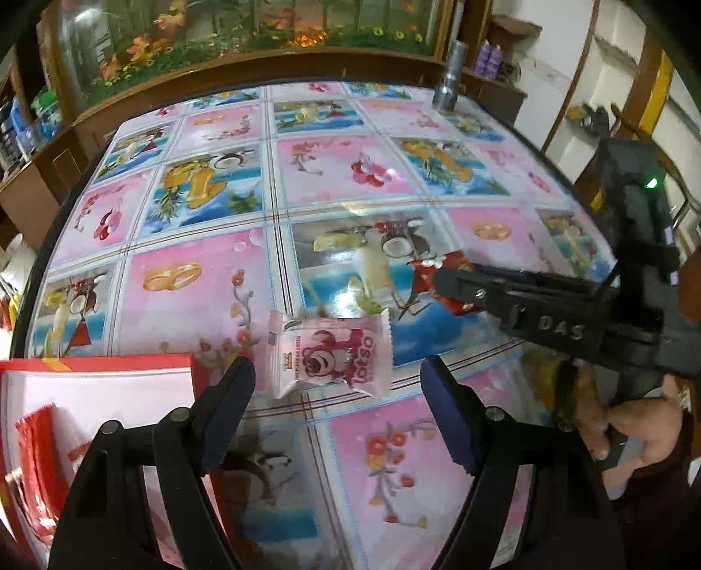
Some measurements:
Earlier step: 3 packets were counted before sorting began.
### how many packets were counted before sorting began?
3 packets

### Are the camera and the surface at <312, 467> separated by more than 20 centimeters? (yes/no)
No

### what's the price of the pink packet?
Can't tell from the photo.

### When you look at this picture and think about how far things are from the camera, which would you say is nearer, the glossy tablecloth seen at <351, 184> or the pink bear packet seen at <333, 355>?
The pink bear packet

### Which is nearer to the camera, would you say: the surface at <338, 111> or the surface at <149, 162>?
The surface at <149, 162>

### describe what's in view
A black gripper is over a table with a patterned glossy cloth, with a pink bear packet between its jaws, a red-rimmed box holding red packets at lower left, and a second hand-held gripper on the right by another red packet.

